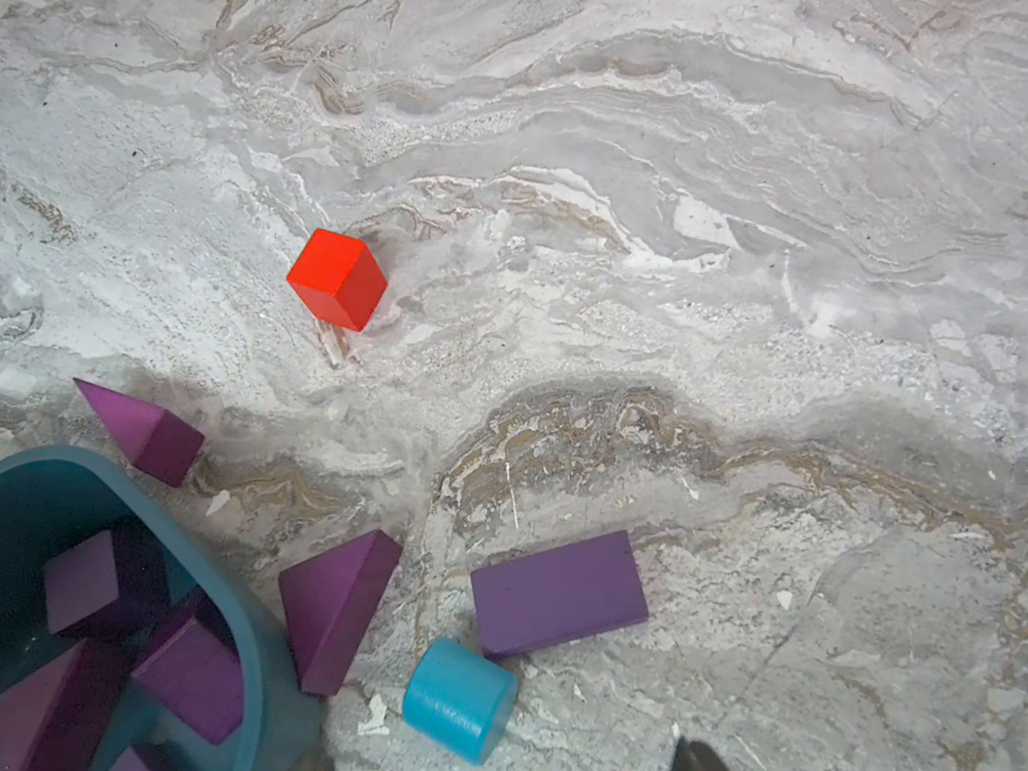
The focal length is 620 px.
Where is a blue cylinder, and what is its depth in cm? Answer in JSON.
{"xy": [461, 695], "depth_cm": 20.3}
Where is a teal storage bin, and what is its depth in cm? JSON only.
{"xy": [256, 629], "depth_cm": 19.3}
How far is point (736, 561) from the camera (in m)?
0.229
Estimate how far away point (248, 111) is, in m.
0.397
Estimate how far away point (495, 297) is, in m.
0.299
